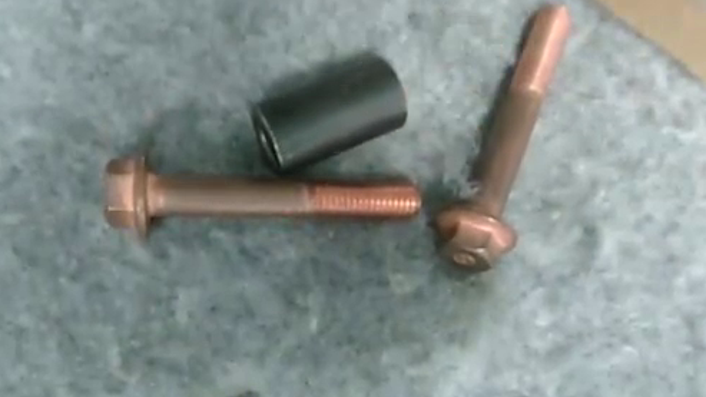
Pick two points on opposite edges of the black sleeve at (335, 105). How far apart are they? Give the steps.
Actual size ≈ 3.7 cm
Edge pixels: (256, 138), (400, 80)
Size in the image = sqrt((400 - 256)^2 + (138 - 80)^2) = 155 px
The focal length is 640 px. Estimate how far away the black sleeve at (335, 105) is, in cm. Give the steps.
Distance = focal length * actual size / size in the image = 640 * 3.7 / 155 = 15.3 cm
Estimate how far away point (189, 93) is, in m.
0.161
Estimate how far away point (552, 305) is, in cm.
16.6
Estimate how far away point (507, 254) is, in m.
0.166
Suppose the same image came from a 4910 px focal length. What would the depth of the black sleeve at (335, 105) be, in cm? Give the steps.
Distance = focal length * actual size / size in the image = 4910 * 3.7 / 155 = 117.2 cm
